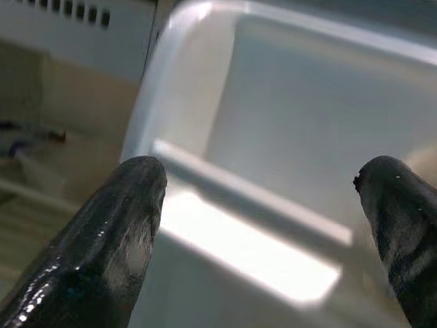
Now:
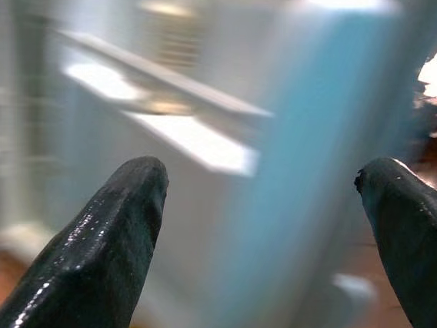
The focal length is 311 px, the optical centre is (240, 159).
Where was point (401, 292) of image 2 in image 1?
on the gripper
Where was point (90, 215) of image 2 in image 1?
on the gripper
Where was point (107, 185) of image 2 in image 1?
on the gripper
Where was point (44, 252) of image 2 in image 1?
on the gripper
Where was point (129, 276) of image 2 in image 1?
on the gripper
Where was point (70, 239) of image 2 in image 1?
on the gripper
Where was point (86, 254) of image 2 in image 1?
on the gripper
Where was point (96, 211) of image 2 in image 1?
on the gripper
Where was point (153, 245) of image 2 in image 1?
on the gripper
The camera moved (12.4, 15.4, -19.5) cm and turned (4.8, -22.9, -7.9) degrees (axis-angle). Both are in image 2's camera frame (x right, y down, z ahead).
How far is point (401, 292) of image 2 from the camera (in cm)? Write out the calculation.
Same point in image 1: it moves with the camera, so can't triangulate
Estimated depth: about 7.9 cm
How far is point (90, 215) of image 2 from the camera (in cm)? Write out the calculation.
Same point in image 1: it moves with the camera, so can't triangulate
Estimated depth: about 6.6 cm
